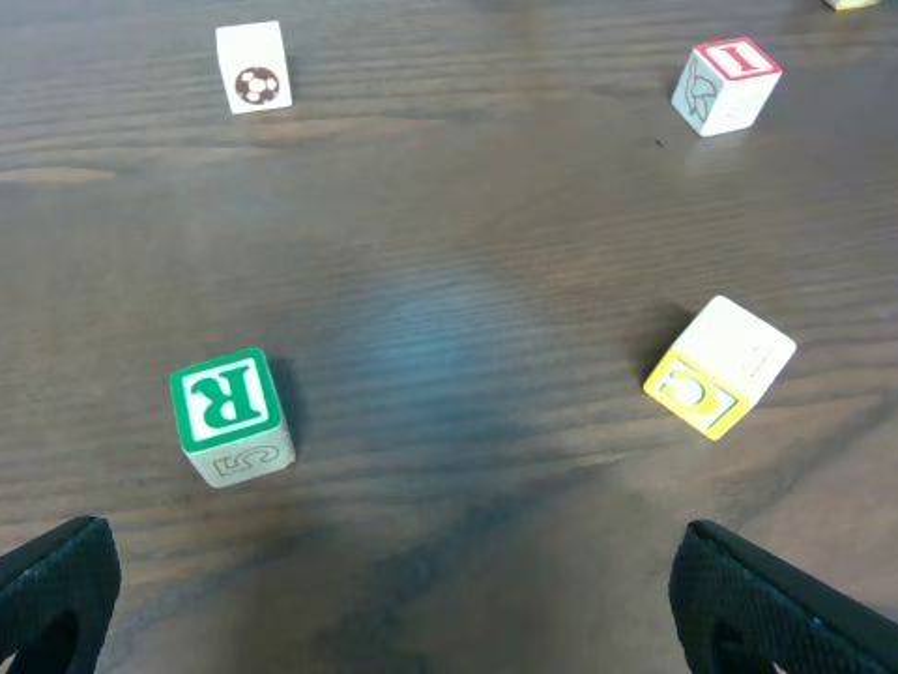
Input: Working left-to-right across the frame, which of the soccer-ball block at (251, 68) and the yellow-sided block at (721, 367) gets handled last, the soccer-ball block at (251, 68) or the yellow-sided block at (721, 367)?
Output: the yellow-sided block
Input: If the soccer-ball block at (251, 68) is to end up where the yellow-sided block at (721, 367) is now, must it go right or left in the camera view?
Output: right
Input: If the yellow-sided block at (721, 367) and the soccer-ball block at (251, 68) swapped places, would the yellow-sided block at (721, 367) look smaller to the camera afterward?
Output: yes
